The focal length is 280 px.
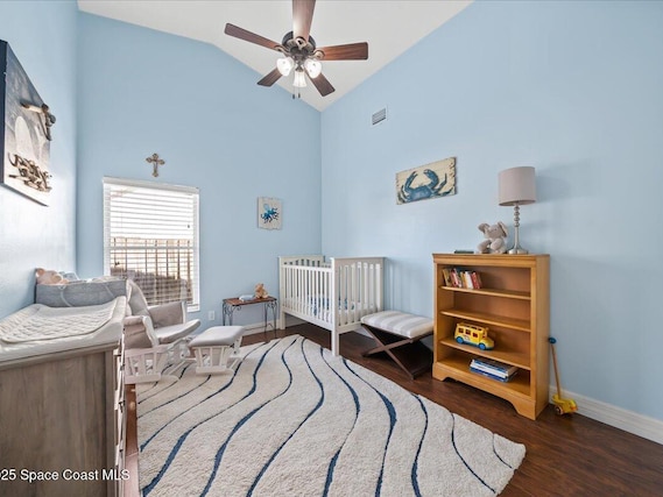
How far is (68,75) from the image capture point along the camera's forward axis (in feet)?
8.50

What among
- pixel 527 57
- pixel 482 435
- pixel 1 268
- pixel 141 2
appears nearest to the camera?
pixel 1 268

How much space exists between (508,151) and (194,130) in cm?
354

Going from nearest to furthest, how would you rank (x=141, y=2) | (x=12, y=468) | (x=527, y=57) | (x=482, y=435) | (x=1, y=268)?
1. (x=12, y=468)
2. (x=1, y=268)
3. (x=482, y=435)
4. (x=527, y=57)
5. (x=141, y=2)

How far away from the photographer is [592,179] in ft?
6.08

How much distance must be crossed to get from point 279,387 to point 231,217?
2.40 metres

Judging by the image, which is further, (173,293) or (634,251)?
(173,293)

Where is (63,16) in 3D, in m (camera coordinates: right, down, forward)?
(-2.18, -1.90, 2.41)

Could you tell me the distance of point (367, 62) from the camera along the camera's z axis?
343 centimetres

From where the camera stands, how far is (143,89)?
3335 millimetres

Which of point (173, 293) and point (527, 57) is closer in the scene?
point (527, 57)

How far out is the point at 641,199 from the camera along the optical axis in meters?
1.66

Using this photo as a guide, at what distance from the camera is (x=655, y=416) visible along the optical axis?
1602 mm

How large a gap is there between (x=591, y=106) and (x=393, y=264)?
86.5 inches

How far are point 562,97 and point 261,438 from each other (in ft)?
10.3

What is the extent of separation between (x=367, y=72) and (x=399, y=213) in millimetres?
1919

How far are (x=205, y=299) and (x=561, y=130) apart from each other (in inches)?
159

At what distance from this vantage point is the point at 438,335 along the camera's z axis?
2.49m

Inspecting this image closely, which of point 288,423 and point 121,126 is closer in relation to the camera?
point 288,423

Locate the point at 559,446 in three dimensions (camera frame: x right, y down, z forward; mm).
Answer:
(1344, 1160, 1574)

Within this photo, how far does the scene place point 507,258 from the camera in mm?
1980

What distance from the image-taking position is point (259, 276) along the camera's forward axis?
4.09 meters

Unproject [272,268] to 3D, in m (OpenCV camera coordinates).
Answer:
(-0.86, 0.29, 4.20)
